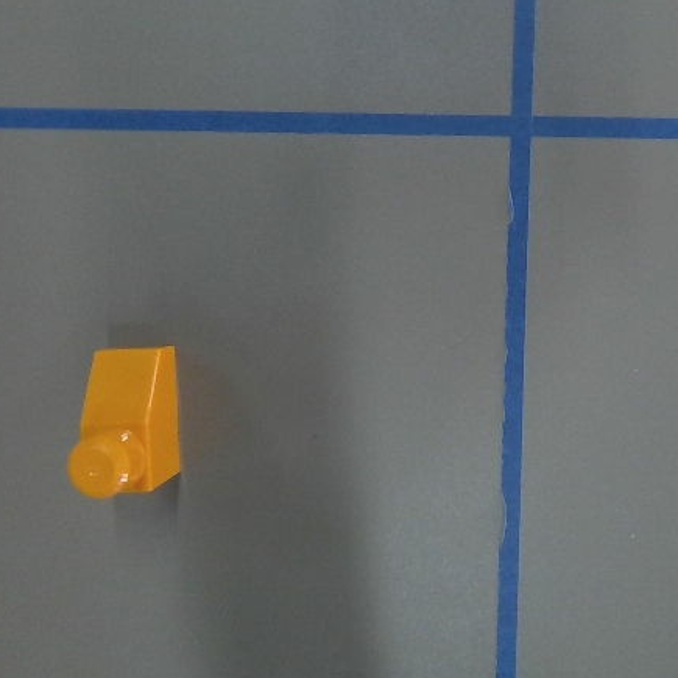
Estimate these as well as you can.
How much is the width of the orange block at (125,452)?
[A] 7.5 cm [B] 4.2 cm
[B] 4.2 cm
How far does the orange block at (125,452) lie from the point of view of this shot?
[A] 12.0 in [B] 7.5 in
[A] 12.0 in
